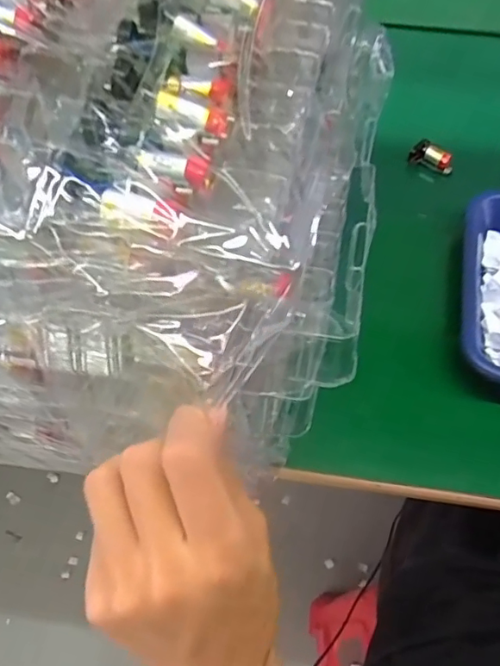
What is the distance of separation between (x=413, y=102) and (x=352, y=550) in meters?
0.826

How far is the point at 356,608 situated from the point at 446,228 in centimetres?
50.2

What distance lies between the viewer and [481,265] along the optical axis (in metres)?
0.533

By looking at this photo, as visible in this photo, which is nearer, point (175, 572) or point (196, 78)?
point (175, 572)

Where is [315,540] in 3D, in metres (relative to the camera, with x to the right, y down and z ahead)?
(0.139, 0.445, 1.051)

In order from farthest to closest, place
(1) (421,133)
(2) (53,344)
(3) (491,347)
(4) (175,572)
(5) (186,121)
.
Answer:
1. (1) (421,133)
2. (3) (491,347)
3. (2) (53,344)
4. (5) (186,121)
5. (4) (175,572)

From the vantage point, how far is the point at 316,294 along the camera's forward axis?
280 millimetres

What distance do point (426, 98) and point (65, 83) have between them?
70.5cm

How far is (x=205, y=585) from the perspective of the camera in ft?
0.567

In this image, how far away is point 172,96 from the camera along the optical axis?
0.762 ft

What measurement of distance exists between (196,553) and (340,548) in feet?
3.214

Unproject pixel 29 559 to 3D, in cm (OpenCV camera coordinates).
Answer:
(-47.0, 48.9, 107.7)

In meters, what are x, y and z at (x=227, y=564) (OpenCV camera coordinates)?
(-0.008, 0.083, 0.175)

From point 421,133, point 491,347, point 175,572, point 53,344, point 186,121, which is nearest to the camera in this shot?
point 175,572

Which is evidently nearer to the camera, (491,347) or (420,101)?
(491,347)

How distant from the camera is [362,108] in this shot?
0.343m

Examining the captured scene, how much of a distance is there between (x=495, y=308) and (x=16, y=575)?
107.1cm

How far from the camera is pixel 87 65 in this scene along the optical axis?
249mm

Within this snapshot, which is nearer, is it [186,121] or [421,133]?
[186,121]

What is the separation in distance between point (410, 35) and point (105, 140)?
31.43 inches

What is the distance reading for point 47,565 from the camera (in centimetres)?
107.6

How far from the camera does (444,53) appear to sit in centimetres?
85.3

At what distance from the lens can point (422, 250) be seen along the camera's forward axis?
63.9 centimetres
